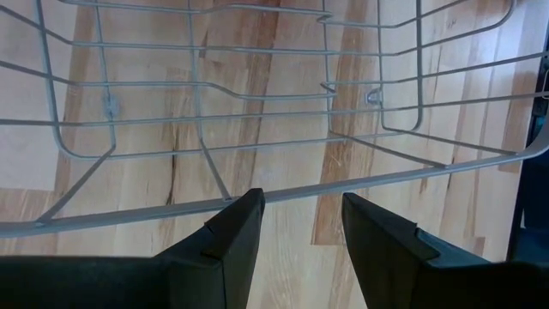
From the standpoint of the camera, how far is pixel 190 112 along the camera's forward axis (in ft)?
0.754

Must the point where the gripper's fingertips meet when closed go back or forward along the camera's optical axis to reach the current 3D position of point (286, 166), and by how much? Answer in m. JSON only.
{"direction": "forward", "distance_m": 0.155}

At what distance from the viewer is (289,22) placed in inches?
9.81

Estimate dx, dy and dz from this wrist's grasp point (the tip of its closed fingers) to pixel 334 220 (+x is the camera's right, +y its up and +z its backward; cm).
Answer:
(5.0, -4.7, -18.0)

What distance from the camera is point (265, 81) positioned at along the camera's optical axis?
0.248 metres

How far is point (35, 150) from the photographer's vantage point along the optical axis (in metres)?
0.196

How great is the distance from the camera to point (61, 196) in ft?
0.672

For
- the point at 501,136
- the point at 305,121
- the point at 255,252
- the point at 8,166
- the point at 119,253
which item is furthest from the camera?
the point at 501,136

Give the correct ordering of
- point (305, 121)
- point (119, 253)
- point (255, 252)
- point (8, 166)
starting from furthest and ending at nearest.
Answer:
1. point (305, 121)
2. point (119, 253)
3. point (8, 166)
4. point (255, 252)

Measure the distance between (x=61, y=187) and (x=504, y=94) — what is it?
0.497 meters

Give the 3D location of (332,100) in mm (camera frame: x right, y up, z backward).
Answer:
(54, 55, -274)

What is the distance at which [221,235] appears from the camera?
0.226 feet

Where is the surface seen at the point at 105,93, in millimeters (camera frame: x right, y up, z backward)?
(-129, 48, -207)

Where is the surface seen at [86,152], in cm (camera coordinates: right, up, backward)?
(-14.4, 0.3, -20.8)

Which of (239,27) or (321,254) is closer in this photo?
(239,27)

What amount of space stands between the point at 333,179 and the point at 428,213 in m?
0.144

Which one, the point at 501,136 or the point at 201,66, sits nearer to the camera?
the point at 201,66

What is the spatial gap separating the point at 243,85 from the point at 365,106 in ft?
0.427

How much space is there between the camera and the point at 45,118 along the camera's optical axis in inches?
7.74

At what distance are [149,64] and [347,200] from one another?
0.191 metres

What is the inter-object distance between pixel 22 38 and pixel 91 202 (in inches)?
4.78

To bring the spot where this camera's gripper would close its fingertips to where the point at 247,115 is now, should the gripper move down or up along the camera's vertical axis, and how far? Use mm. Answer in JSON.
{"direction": "up", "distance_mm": 55}

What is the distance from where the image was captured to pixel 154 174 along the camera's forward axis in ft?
0.739

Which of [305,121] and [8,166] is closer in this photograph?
[8,166]

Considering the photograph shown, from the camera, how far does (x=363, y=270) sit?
0.086 metres

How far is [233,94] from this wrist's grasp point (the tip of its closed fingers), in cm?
15.4

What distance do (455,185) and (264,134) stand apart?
26.1cm
